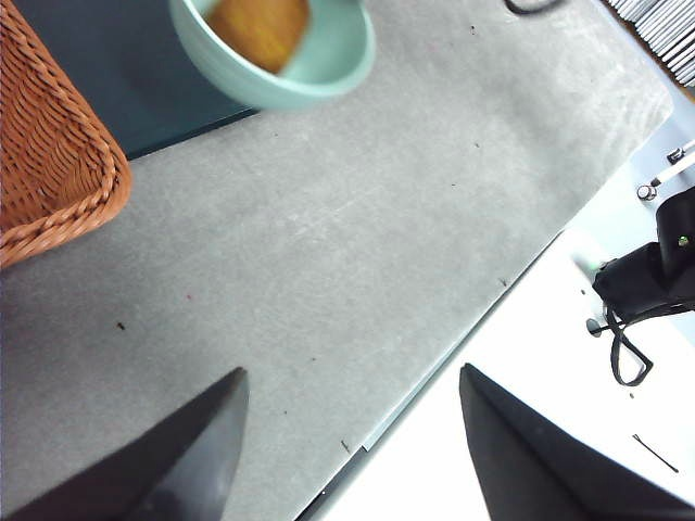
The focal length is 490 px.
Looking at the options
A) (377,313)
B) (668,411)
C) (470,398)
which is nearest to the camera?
(470,398)

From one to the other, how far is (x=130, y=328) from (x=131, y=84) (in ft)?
0.613

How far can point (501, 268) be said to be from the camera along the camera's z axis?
1.515ft

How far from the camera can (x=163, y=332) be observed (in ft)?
0.994

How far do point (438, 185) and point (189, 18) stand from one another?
0.867 feet

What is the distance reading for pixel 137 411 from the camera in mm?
279

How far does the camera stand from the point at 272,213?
0.375 meters

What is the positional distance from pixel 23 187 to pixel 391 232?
0.262 metres

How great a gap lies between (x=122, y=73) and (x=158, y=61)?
0.031m

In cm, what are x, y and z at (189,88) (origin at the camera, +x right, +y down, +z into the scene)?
(-13.0, -13.5, 38.7)

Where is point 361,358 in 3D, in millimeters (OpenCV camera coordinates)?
(4, 71, 356)

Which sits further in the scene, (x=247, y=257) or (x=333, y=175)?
(x=333, y=175)

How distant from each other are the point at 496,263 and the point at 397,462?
8.39 inches

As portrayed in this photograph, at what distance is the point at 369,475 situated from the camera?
32.2cm

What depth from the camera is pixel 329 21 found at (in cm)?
40.2

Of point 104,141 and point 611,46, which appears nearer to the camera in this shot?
point 104,141

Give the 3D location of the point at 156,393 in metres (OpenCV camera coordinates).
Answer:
(-0.115, 0.077, 0.287)

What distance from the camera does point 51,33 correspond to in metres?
0.353

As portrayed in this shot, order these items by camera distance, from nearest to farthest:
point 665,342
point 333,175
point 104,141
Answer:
point 104,141, point 333,175, point 665,342

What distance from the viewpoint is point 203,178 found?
1.185 ft

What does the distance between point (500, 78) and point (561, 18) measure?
0.256 m

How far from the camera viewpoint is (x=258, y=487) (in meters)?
0.290

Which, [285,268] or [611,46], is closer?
[285,268]
